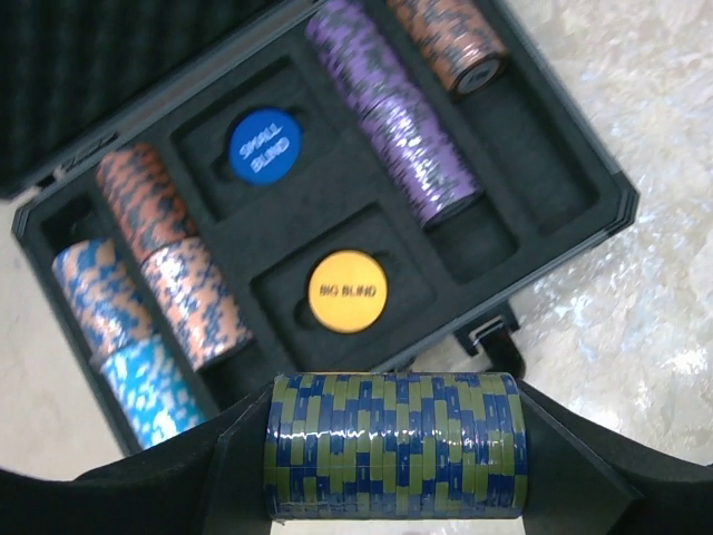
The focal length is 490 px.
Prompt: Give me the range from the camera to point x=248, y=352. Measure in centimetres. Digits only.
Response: 30.7

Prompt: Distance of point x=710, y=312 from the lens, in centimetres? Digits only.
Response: 27.6

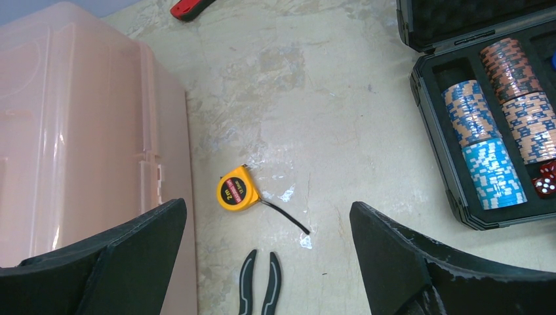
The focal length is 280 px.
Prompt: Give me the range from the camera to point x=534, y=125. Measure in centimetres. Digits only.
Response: 28.1

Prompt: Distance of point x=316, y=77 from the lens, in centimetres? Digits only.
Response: 42.9

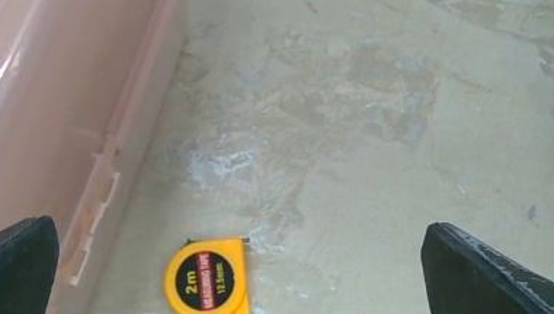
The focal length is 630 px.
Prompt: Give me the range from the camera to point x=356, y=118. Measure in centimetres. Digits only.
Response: 49.2

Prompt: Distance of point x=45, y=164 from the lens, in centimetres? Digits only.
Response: 30.1

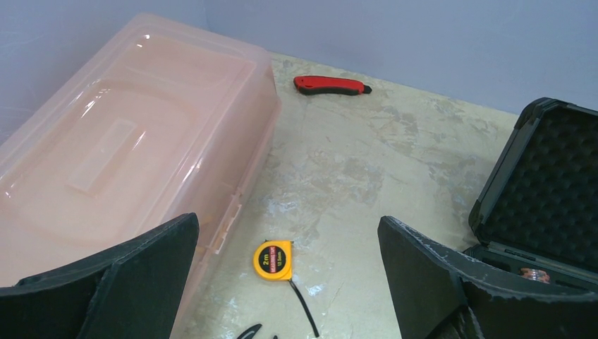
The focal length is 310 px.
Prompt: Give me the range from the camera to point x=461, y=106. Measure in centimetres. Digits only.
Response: 63.7

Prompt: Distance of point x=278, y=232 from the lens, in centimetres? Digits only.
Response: 48.3

